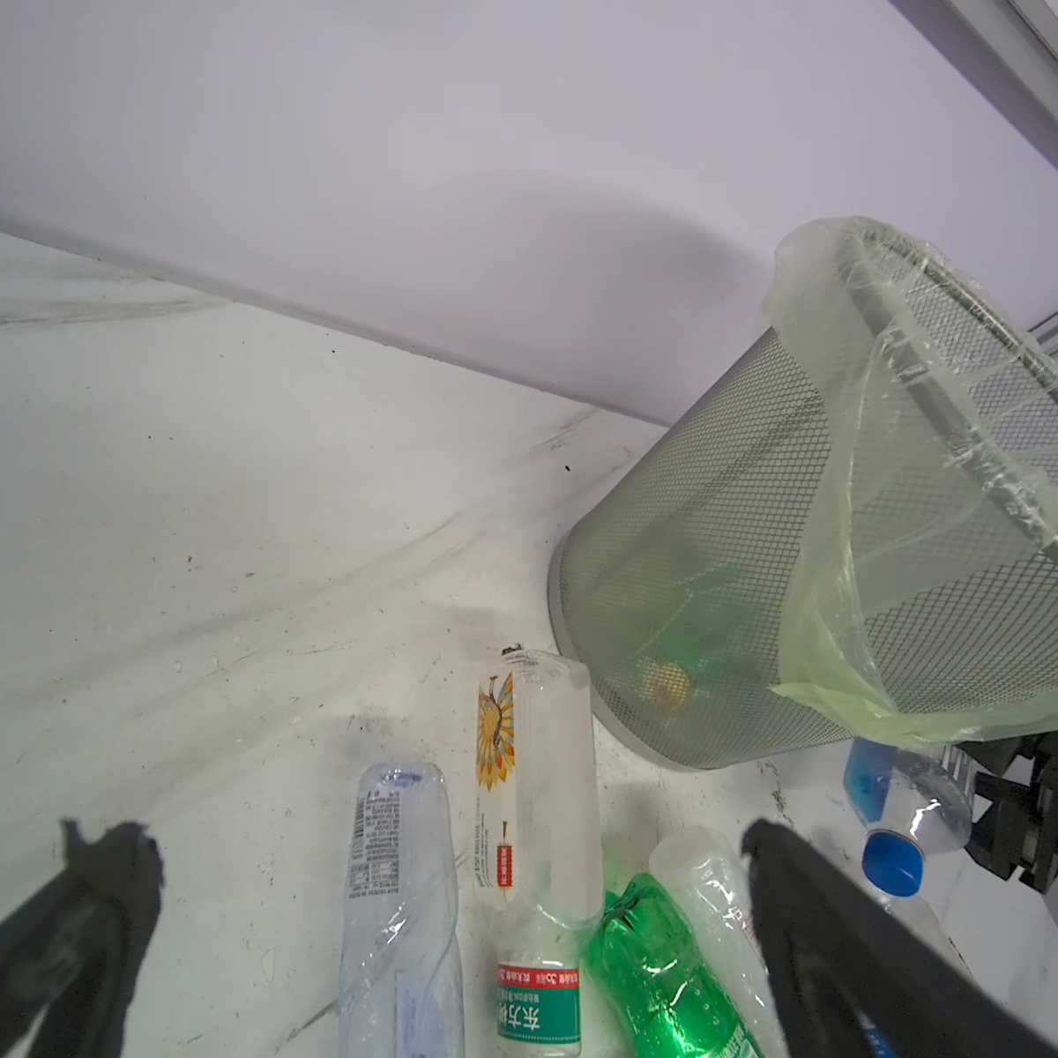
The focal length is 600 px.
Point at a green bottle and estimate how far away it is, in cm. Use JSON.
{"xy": [681, 1019], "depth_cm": 30.9}
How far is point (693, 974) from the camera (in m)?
0.32
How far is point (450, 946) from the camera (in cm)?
28.4
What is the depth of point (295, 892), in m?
0.30
